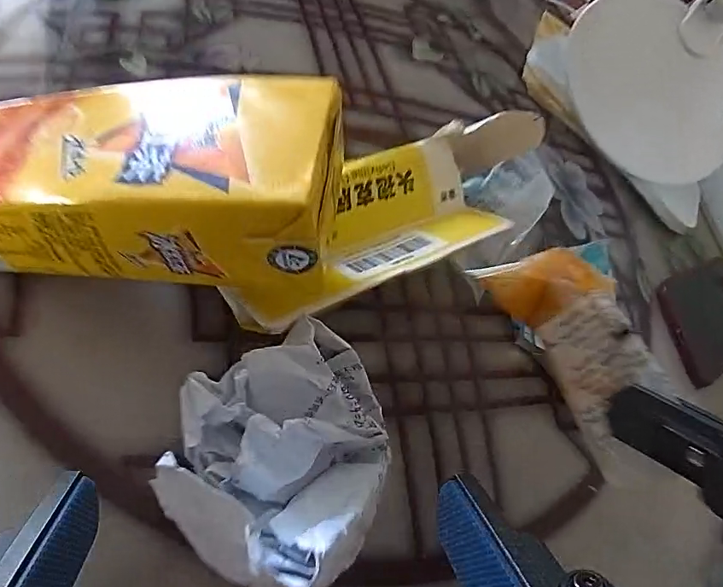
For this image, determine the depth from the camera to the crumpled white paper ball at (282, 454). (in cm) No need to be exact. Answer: The crumpled white paper ball at (282, 454) sits about 13 cm away.
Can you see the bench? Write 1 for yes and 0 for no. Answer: 0
